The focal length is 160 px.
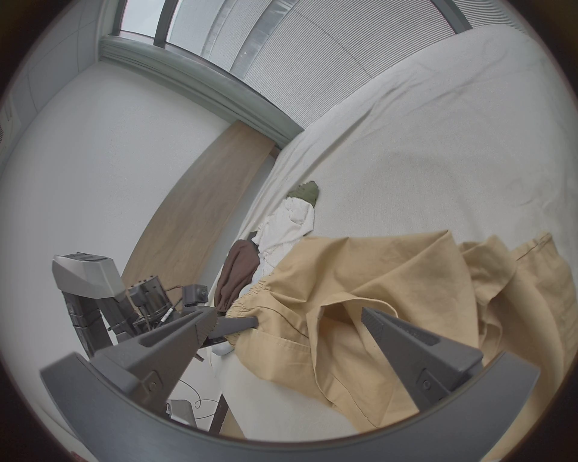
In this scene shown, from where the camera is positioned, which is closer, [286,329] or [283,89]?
[286,329]

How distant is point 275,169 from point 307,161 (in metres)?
0.464

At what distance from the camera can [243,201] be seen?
1.020m

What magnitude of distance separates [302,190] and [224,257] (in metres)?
0.668

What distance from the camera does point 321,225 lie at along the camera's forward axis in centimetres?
32.9

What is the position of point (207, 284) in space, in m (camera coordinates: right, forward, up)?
(-0.450, 0.782, -0.293)

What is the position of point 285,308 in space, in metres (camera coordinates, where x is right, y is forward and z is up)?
(-0.003, 0.167, -0.088)

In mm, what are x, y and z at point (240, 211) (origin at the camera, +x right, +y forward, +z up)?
(-314, 993, 131)

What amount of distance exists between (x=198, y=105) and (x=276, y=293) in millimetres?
1603

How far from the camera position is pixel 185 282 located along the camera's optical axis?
71.5 centimetres

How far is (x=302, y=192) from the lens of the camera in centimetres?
40.8

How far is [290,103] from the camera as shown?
0.962 metres

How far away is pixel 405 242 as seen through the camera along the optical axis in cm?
12.4

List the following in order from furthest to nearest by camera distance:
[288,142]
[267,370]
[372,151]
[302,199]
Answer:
[288,142] > [302,199] > [372,151] > [267,370]

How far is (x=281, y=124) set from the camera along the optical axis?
105.4cm

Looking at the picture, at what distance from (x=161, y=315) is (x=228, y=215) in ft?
2.598

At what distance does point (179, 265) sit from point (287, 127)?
119.1 centimetres

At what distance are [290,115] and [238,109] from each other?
0.410 metres

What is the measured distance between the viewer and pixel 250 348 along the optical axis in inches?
5.91

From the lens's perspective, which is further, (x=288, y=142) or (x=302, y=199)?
(x=288, y=142)

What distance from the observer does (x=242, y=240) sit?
56.1 cm

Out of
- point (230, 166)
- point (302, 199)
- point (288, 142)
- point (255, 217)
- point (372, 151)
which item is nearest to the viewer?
point (372, 151)

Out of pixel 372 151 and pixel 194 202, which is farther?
pixel 194 202
